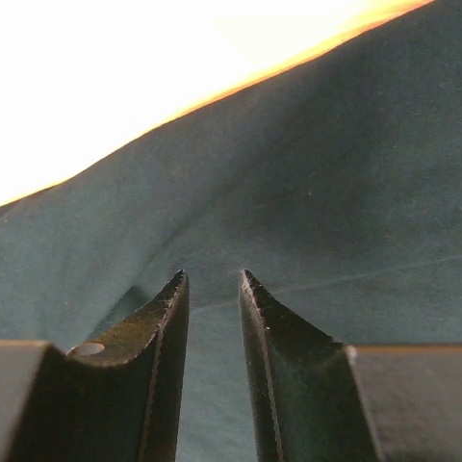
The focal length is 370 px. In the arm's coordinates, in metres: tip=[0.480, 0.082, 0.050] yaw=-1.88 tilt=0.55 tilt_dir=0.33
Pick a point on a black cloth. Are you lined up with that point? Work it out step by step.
Black cloth: pixel (361, 178)
Going straight down, the gripper lands at: (236, 248)
Gap right in the image ≈ 0.049 m
Gap up in the image ≈ 0.040 m
Image right, in the arm's axes = (cos(yaw), sin(yaw)) = (cos(-1.88), sin(-1.88)) = (-0.304, -0.953)
Image up, in the arm's axes = (-sin(yaw), cos(yaw)) = (0.953, -0.304)
Move = gap right * image right + gap up * image up = 0.049 * (-0.304, -0.953) + 0.040 * (0.953, -0.304) = (0.023, -0.059) m
New position = tip + move = (0.480, 0.082) + (0.023, -0.059) = (0.503, 0.023) m
Distance to move = sqrt(0.023^2 + (-0.059)^2) = 0.063 m
Lined up (within 0.02 m)? 0.063 >= 0.02, so no
